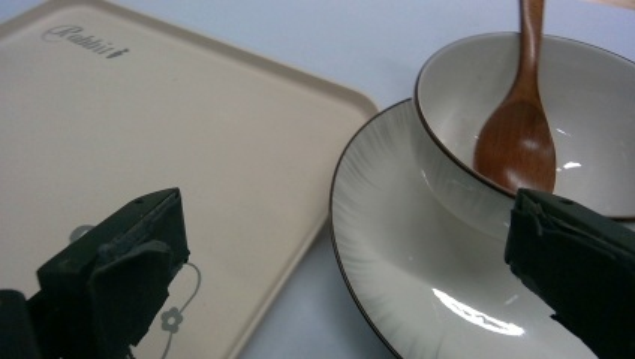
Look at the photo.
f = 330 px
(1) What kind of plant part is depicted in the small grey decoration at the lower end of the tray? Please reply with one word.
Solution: Flower
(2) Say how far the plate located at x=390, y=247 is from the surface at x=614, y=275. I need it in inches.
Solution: roughly 4.6 in
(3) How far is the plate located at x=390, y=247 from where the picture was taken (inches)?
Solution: roughly 7.0 in
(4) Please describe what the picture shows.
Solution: A gripper's dark fingers are seen above a pale surface holding a cream tray with grey decorations, a pale plate with a dark rim, and a matching bowl containing a brown spoon.
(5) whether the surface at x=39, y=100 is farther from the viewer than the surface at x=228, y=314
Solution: yes
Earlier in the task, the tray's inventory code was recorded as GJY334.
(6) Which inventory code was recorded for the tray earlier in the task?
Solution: The inventory code recorded for the tray was GJY334.
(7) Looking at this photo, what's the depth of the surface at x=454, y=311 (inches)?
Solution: roughly 6.2 in
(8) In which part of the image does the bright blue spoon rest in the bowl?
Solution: Upper right, but the spoon is brown.
